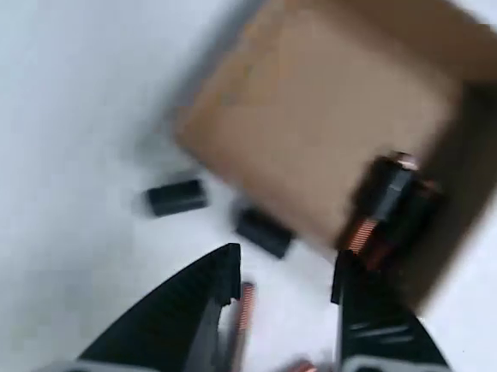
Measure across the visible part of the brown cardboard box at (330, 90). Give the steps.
Real size: about 15.2 cm
Edge pixels: (241, 34), (491, 192)
Size in pixels = sqrt((491 - 241)^2 + (192 - 34)^2) = 296 px
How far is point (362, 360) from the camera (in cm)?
7.9
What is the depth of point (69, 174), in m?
0.231
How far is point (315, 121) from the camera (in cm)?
24.4
